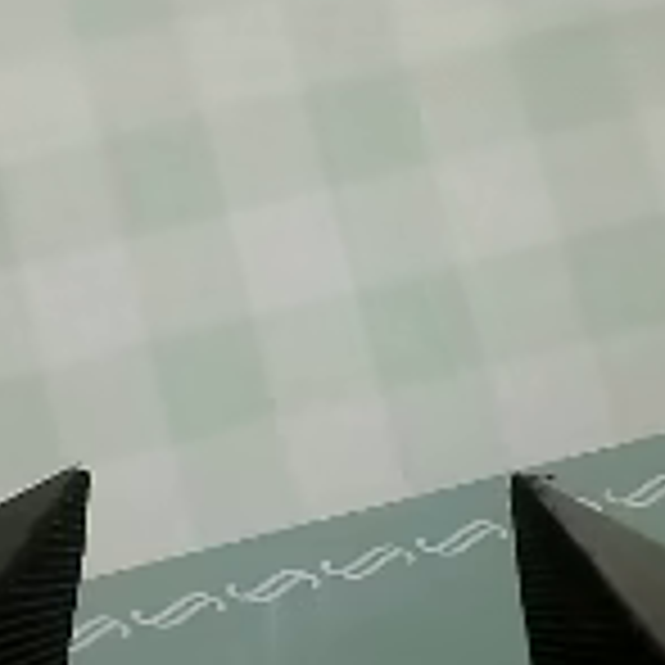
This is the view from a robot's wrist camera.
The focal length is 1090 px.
If I'm looking through this camera, how far away is the point at column 52, row 463 (meters)?
roughly 0.393 metres
Report the point-to-point distance between the point at column 20, row 441 and the point at column 147, row 404. (in meters)
roughly 0.048 metres
The point at column 52, row 169 — depth (meters)?
roughly 0.404 metres
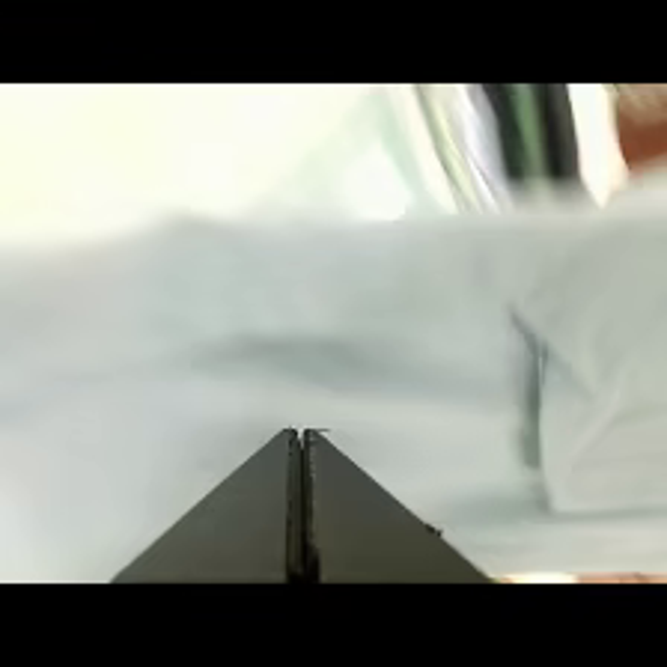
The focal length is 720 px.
If I'm looking through this camera, how far away is the point at column 28, row 180 (meters)?
roughly 0.278 metres
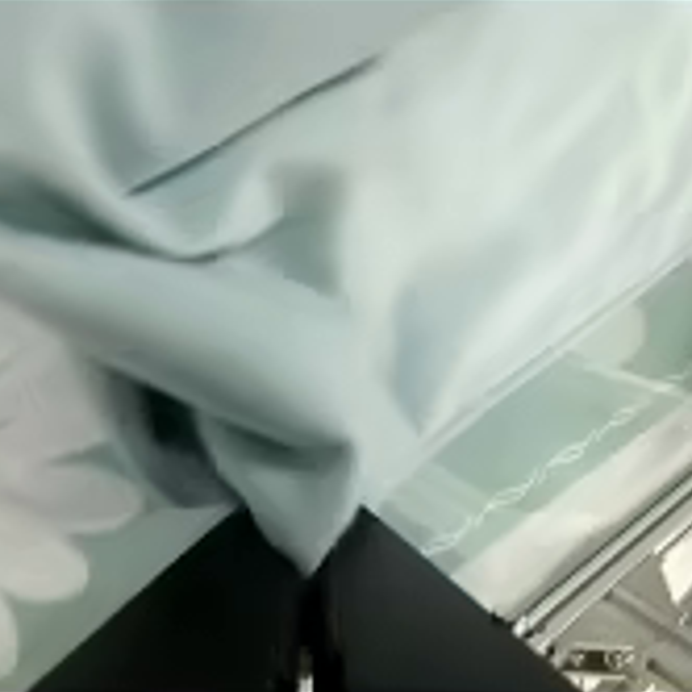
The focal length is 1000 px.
If I'm looking through this camera, how far away is the point at column 485, row 56 (meters)?
roughly 0.226 metres
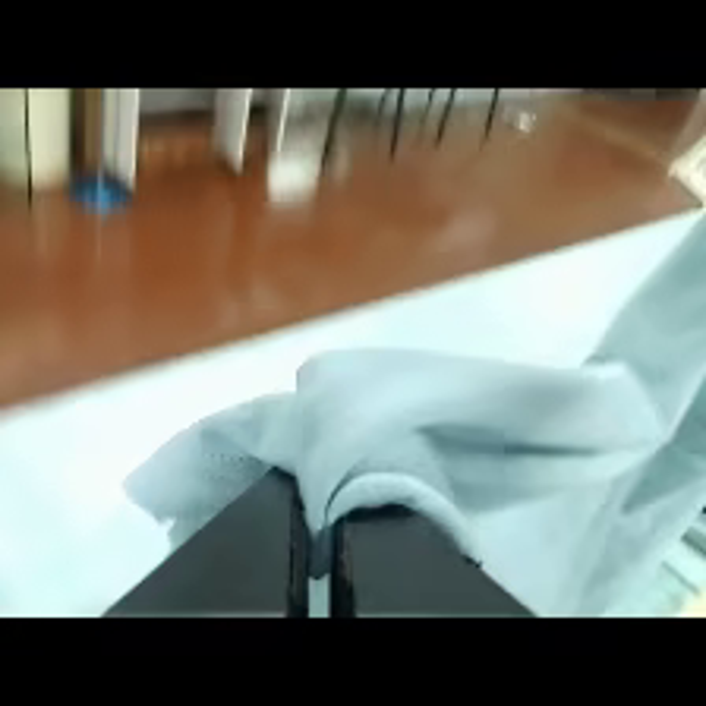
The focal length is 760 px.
If I'm looking through this camera, how far away is the point at column 395, row 329 (meters)?
roughly 1.243 metres
